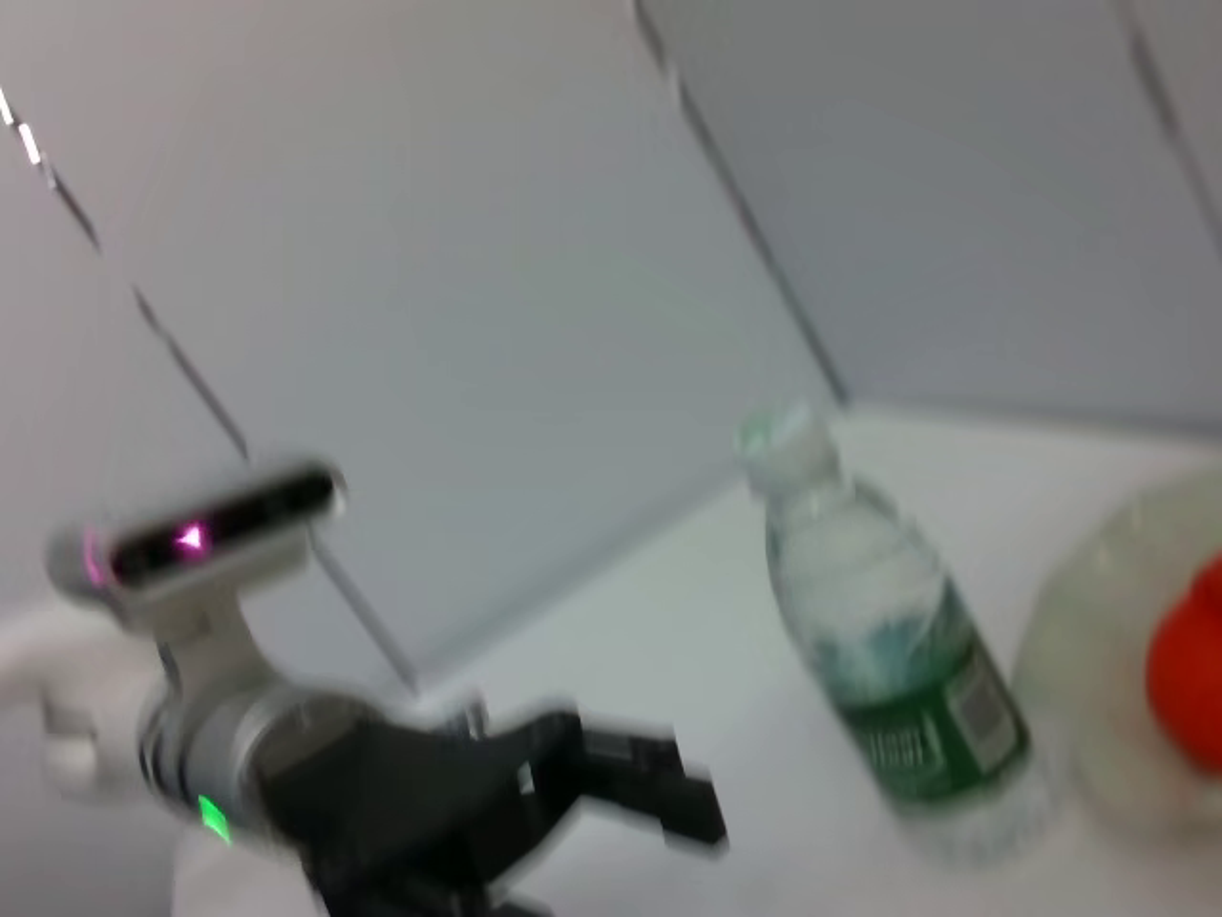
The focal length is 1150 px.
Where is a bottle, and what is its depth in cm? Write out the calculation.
Pixel: (881, 625)
Edges: (757, 415), (1012, 850)
Apparent size = √((1012 - 757)² + (850 - 415)²) = 504 px
Physical size ≈ 17.7 cm
Distance from the camera = focal length · physical size / apparent size = 1150 · 17.7 / 504 = 40.4 cm
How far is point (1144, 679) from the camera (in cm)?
40.7
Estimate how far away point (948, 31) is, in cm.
59.2
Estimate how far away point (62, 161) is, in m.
0.733
